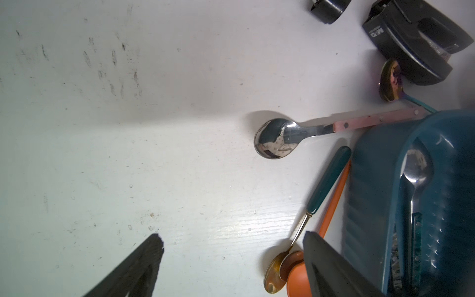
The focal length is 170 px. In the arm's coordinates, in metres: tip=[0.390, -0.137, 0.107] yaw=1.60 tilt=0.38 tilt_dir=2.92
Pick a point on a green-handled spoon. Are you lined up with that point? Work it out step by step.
Green-handled spoon: at (274, 283)
Where the gripper would land: (227, 184)
Gap right in the image ≈ 0.056 m
Gap up in the image ≈ -0.117 m
Image right, in the arm's axes = (cos(yaw), sin(yaw)) = (cos(1.60), sin(1.60)) = (-0.029, 1.000)
Image up, in the arm's axes = (-sin(yaw), cos(yaw)) = (-1.000, -0.029)
Move = gap right × image right + gap up × image up = 0.056 × (-0.029, 1.000) + (-0.117) × (-1.000, -0.029) = (0.115, 0.059) m
Target = tip + move = (0.390, -0.137) + (0.115, 0.059) = (0.505, -0.078) m
Distance to move = √(0.115² + 0.059²) = 0.129 m
Lined up (within 0.02 m)? 0.129 ≥ 0.02, so no
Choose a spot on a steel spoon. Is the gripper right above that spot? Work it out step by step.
Steel spoon: at (391, 92)
Where the gripper would land: (227, 184)
Gap right in the image ≈ 0.186 m
Gap up in the image ≈ 0.097 m
Image right, in the arm's axes = (cos(yaw), sin(yaw)) = (cos(1.60), sin(1.60)) = (-0.029, 1.000)
Image up, in the arm's axes = (-sin(yaw), cos(yaw)) = (-1.000, -0.029)
Move = gap right × image right + gap up × image up = 0.186 × (-0.029, 1.000) + 0.097 × (-1.000, -0.029) = (-0.102, 0.183) m
Target = tip + move = (0.390, -0.137) + (-0.102, 0.183) = (0.288, 0.046) m
Distance to move = √((-0.102)² + 0.183²) = 0.210 m
Lined up (within 0.02 m)? 0.210 ≥ 0.02, so no
